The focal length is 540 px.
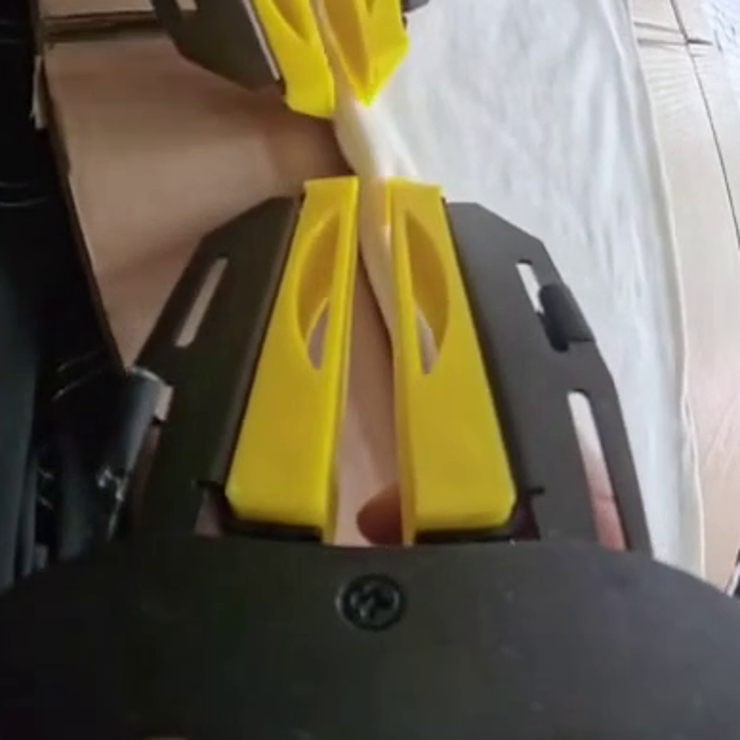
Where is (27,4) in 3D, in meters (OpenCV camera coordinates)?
(-0.162, -0.152, 0.176)

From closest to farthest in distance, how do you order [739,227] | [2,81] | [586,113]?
[2,81] < [586,113] < [739,227]

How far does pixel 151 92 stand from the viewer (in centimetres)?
20.8

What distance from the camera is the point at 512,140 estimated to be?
0.34 meters

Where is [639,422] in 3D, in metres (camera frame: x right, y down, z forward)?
(0.255, 0.062, 0.488)

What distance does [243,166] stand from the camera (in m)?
0.24

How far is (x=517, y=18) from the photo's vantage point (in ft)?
1.15

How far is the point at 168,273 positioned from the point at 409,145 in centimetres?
15.0

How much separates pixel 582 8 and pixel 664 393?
405 mm

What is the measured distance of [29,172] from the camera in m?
0.20

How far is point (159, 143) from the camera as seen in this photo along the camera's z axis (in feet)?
0.70

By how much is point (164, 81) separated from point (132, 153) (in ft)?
0.13

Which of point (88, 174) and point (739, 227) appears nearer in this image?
point (88, 174)

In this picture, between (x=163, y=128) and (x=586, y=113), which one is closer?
(x=163, y=128)

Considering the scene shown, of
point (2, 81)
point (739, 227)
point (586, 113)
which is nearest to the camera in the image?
point (2, 81)

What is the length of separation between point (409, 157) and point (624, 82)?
1.163 feet

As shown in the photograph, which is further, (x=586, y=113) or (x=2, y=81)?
(x=586, y=113)

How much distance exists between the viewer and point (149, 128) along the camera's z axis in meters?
0.21

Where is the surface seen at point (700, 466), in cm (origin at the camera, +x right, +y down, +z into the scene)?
(44.2, 15.8, 66.9)

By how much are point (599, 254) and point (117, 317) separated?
14.81 inches

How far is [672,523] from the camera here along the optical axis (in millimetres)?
568

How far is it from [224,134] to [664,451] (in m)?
0.53

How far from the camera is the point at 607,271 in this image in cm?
43.5
